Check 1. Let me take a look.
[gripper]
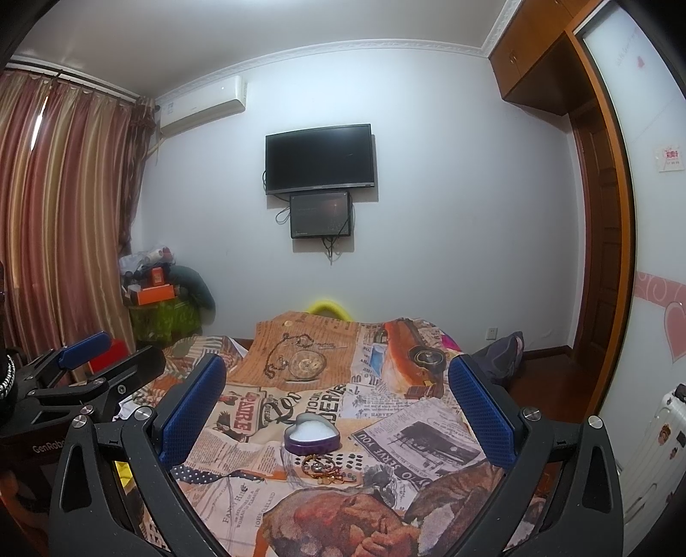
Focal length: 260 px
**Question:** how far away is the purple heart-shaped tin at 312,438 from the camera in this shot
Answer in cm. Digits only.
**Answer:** 42

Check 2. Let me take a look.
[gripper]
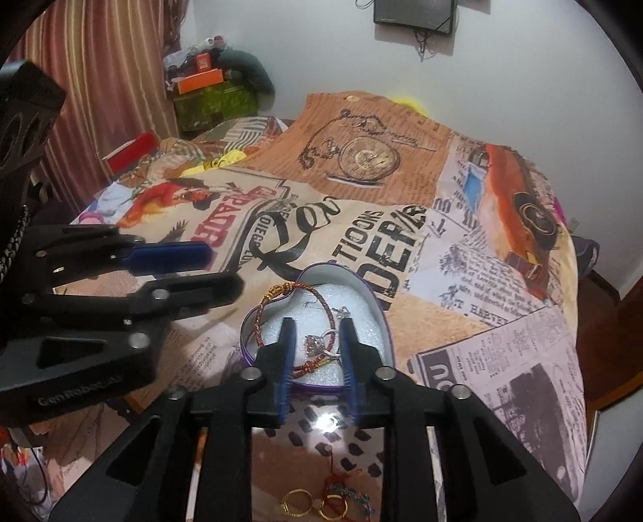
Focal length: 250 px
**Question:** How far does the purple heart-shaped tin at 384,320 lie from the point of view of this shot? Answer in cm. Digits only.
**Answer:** 16

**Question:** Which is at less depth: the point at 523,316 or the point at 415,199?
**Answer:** point at 523,316

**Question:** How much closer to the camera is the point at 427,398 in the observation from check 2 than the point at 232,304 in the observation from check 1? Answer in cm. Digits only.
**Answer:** 186

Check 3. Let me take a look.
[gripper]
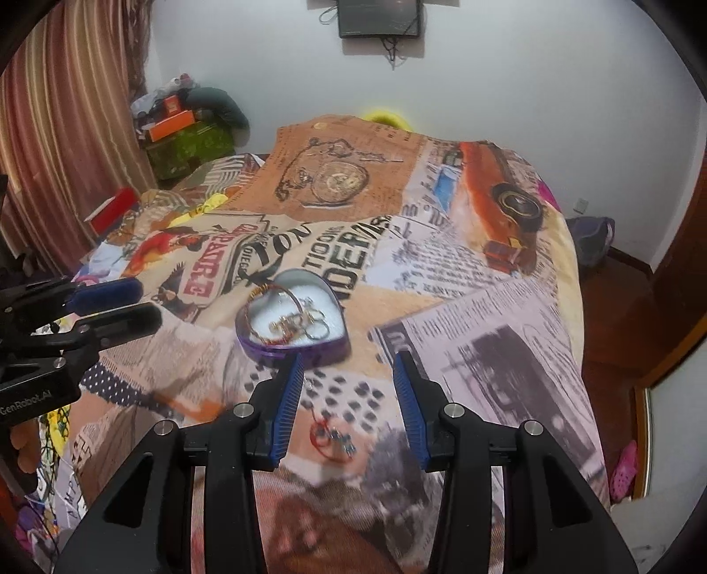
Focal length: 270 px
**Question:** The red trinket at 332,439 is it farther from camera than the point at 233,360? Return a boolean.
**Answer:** False

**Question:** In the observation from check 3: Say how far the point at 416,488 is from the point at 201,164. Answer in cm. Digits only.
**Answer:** 146

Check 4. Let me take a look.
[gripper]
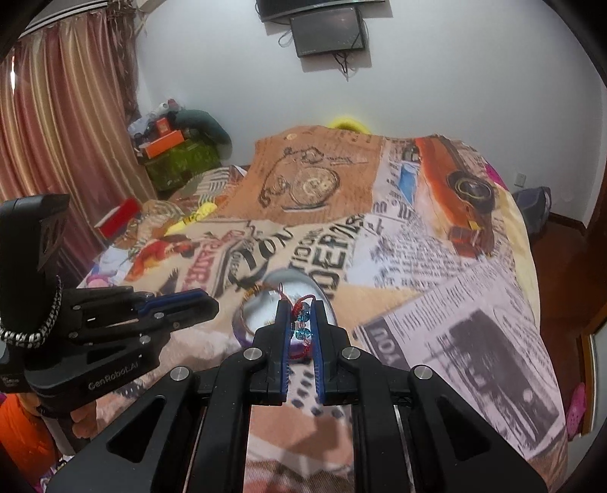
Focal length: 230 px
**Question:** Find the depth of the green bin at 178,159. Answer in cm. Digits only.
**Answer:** 137

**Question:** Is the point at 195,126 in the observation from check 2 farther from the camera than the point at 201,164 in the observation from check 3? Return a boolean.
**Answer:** True

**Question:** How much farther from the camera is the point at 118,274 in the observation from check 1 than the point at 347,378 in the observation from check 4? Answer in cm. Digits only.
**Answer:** 146

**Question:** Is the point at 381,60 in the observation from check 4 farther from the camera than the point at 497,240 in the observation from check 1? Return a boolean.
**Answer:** False

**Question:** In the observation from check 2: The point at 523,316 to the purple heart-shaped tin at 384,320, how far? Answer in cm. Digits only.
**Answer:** 17

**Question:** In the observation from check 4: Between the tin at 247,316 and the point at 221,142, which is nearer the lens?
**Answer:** tin at 247,316

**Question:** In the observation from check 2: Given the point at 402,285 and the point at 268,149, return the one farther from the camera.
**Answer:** point at 268,149

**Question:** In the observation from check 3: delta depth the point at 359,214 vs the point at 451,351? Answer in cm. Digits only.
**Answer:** 27

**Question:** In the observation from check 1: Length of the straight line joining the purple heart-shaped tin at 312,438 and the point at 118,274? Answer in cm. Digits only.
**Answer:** 200

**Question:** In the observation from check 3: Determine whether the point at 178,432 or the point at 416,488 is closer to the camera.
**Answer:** point at 178,432

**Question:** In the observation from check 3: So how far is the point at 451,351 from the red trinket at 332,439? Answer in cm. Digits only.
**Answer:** 13

